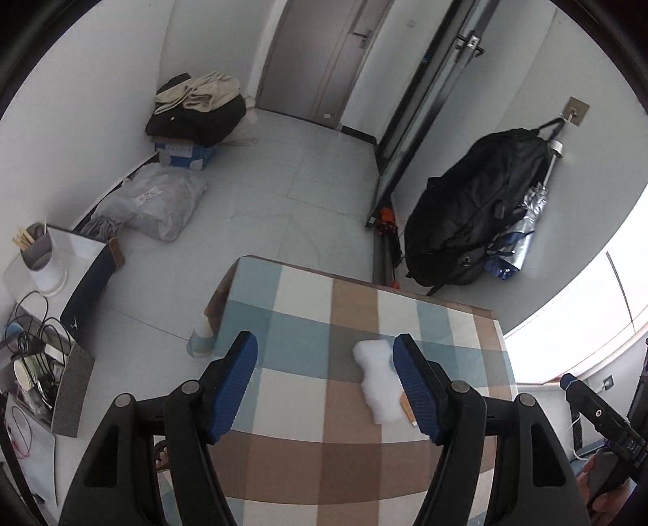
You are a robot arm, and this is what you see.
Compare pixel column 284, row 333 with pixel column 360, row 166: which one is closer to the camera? pixel column 284, row 333
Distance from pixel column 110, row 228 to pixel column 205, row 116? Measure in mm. roughly 556 mm
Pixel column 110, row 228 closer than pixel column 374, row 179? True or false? true
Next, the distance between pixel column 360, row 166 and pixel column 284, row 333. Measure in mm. roughly 1686 mm
